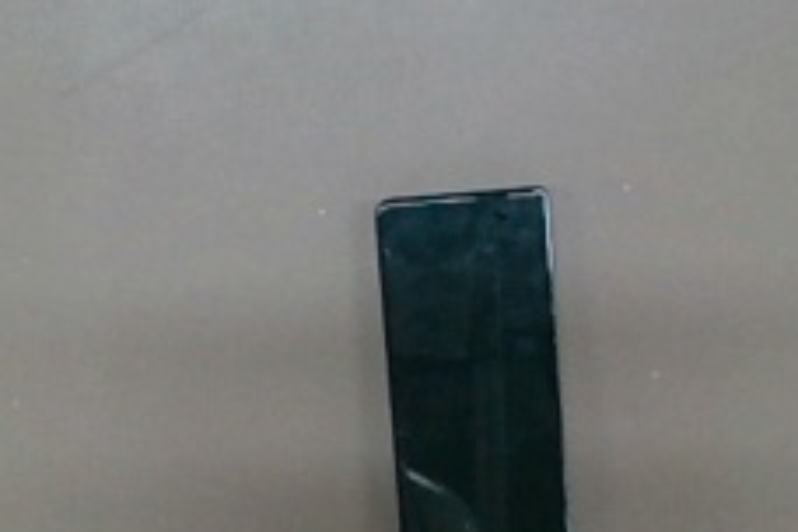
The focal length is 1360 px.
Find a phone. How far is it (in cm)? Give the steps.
Position in the image: (463, 257)
Opposite edges: (391, 382), (555, 369)
Size in the image = √((555 - 391)² + (382 - 369)²) = 165 px
Real size ≈ 6.9 cm
Depth = focal length · real size / size in the image = 1360 · 6.9 / 165 = 56.9 cm
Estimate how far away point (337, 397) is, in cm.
58.0
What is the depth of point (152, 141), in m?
0.570
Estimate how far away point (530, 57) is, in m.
0.558
